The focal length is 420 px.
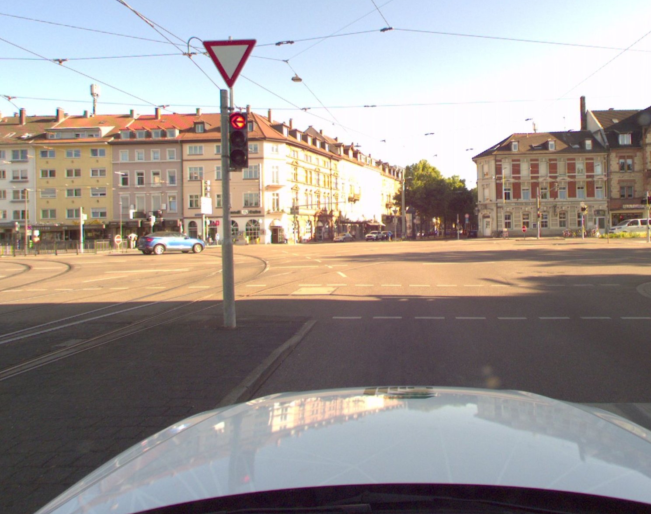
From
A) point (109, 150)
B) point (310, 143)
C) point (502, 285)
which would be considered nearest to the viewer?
point (502, 285)

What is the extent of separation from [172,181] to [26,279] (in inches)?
1942

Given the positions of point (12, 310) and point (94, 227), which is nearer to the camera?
point (12, 310)

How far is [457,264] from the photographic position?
51.2 ft

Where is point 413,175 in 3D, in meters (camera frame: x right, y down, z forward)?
(14.53, -13.03, 66.54)

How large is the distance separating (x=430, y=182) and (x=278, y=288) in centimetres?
6344

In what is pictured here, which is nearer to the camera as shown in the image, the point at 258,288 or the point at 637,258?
the point at 258,288

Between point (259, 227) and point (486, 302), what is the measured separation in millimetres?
53742

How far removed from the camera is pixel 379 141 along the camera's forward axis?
19308mm

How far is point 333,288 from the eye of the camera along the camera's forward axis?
10.3 m

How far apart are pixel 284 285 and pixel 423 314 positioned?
4.73 metres

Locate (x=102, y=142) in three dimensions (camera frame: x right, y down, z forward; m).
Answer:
(-29.62, -15.65, 62.37)

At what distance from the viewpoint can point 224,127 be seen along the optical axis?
6622 millimetres

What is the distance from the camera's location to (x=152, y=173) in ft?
205

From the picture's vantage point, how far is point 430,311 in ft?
24.2

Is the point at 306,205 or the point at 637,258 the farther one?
the point at 306,205

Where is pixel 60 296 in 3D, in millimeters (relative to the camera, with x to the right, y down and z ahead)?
(-5907, 849, 10927)

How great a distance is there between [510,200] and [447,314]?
5260cm

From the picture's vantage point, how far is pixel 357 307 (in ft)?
26.3

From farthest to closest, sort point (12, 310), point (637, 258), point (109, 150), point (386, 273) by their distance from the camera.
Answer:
1. point (109, 150)
2. point (637, 258)
3. point (386, 273)
4. point (12, 310)

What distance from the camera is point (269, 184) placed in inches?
2345

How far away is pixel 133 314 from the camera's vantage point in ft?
26.8

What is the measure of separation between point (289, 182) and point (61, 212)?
102 ft
